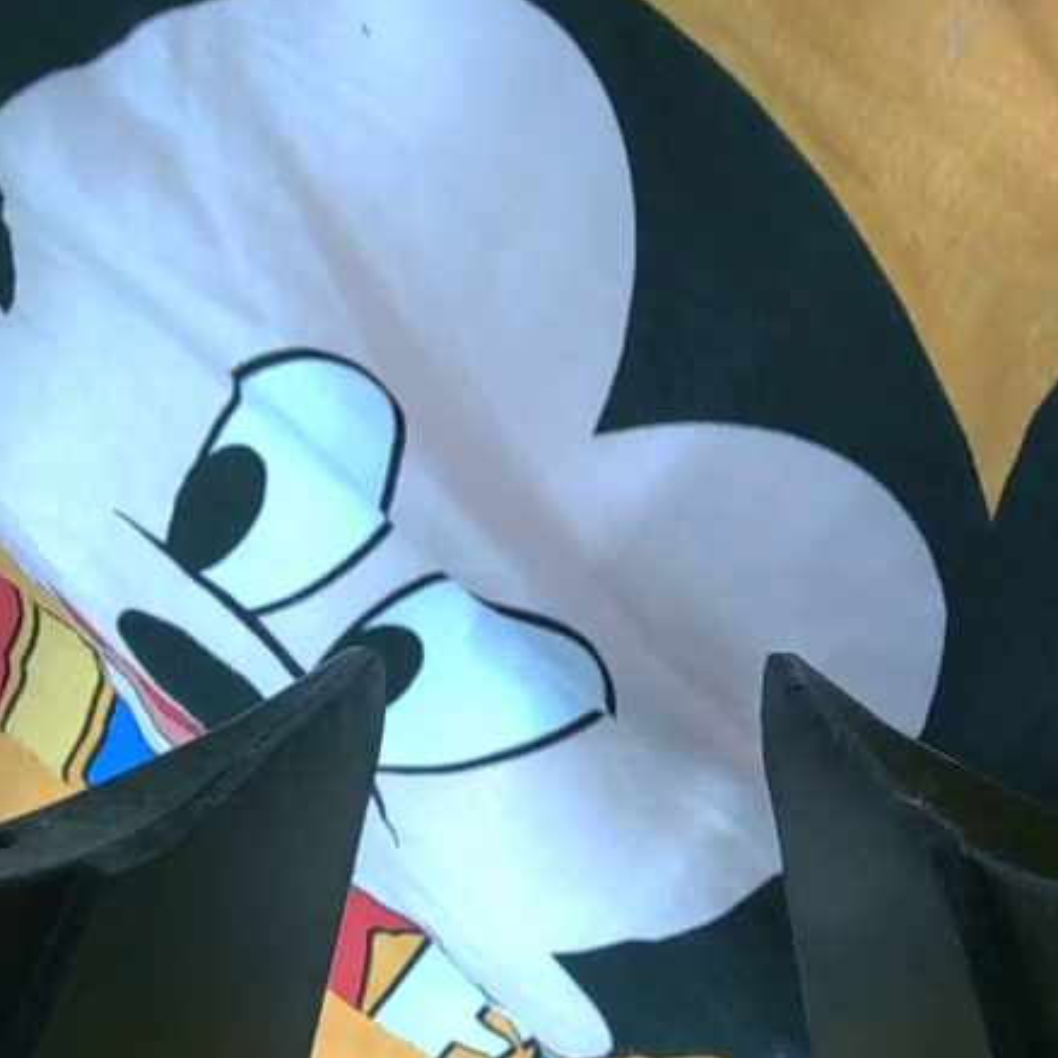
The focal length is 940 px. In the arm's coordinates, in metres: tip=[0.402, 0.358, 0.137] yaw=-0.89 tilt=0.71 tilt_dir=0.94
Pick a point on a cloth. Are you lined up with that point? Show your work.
Cloth: at (582, 348)
Spot straight below the gripper: (600, 639)
Gap right in the picture ≈ -0.002 m
Gap up in the picture ≈ 0.052 m
Picture right, in the arm's axes = (cos(yaw), sin(yaw)) = (cos(-0.89), sin(-0.89)) = (0.629, -0.777)
Picture up, in the arm's axes = (-sin(yaw), cos(yaw)) = (0.777, 0.629)
Move = gap right * picture right + gap up * picture up = -0.002 * (0.629, -0.777) + 0.052 * (0.777, 0.629) = (0.039, 0.034) m
New position = tip + move = (0.402, 0.358) + (0.039, 0.034) = (0.441, 0.392) m
Distance to move = sqrt(0.039^2 + 0.034^2) = 0.052 m
Lined up (within 0.02 m)? 0.052 >= 0.02, so no
